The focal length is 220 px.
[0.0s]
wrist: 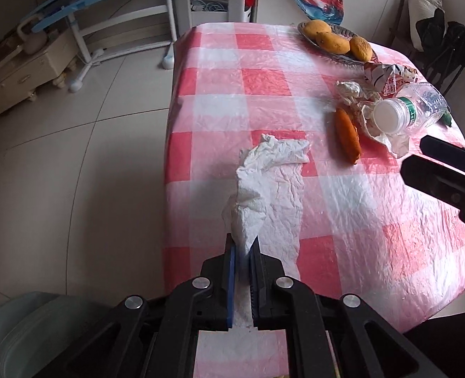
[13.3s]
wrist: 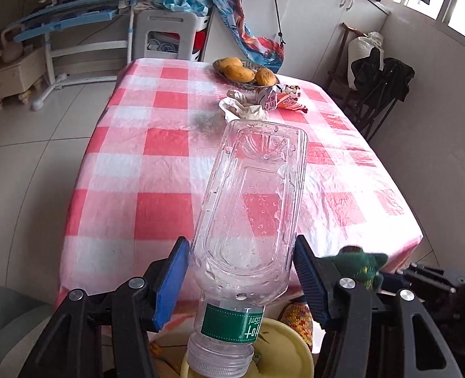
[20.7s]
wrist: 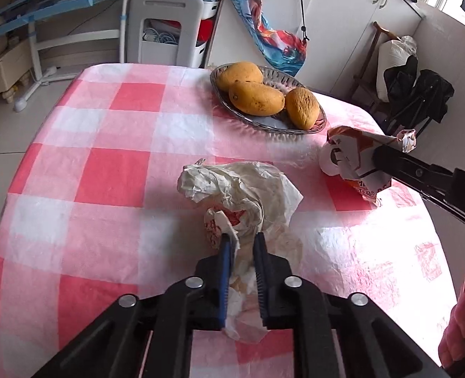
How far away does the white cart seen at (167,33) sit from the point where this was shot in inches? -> 30.7 inches
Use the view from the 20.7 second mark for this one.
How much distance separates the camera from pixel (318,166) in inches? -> 8.7 inches
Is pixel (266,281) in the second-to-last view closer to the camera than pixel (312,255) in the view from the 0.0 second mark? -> Yes
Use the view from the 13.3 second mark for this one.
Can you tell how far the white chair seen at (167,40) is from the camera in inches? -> 38.1 inches
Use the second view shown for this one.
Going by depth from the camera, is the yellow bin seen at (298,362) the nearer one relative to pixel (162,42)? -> Yes
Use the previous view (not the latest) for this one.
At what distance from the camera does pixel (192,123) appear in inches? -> 11.9 inches
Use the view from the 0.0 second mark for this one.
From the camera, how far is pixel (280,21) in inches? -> 36.1 inches
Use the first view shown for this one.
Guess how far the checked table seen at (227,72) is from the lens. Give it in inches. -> 9.8 inches
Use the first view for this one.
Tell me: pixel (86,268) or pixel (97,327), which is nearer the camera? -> Pixel (97,327)
